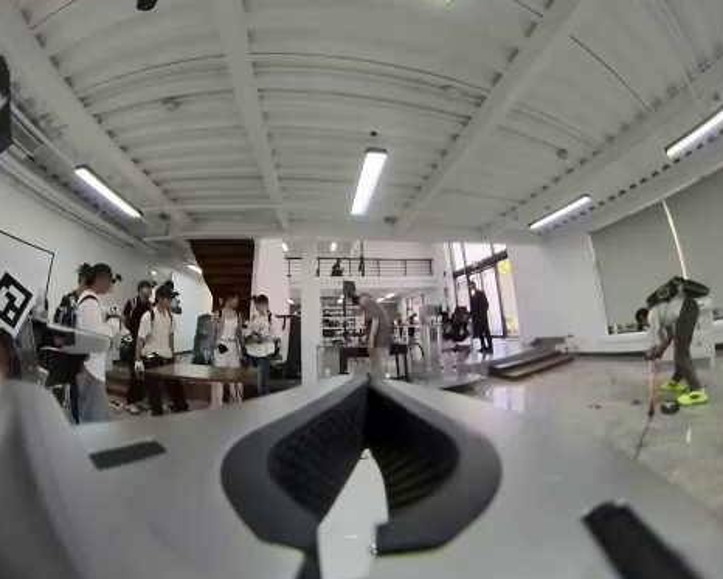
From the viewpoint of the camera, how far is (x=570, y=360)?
11.766 ft

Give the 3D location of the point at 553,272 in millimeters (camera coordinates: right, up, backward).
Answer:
(4311, 271, -4296)

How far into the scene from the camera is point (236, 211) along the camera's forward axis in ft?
10.579

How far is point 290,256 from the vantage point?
454.2 cm

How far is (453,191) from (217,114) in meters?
2.897

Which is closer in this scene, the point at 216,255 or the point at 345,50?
the point at 345,50

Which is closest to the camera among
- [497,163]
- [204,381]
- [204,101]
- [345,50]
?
[345,50]

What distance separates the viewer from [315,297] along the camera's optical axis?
363.7 cm

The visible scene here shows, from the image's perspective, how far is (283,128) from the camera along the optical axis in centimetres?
170.9

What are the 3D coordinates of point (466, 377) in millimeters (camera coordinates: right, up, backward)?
(1673, -1464, -3490)

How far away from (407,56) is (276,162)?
167.5 cm

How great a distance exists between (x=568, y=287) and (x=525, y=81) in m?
4.687

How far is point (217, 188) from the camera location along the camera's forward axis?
2565mm

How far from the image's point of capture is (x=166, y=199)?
8.341 feet

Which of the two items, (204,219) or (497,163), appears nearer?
(497,163)

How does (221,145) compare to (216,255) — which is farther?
(216,255)

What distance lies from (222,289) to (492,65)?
5.496 m

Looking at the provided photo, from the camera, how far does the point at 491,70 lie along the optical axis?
1.088 m

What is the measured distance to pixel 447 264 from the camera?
15.253 ft

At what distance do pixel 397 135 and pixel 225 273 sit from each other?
422.1 cm

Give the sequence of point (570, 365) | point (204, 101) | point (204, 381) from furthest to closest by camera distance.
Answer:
1. point (570, 365)
2. point (204, 381)
3. point (204, 101)

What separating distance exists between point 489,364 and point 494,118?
13.176 ft

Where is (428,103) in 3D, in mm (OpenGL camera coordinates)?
(546, 1491, -1463)
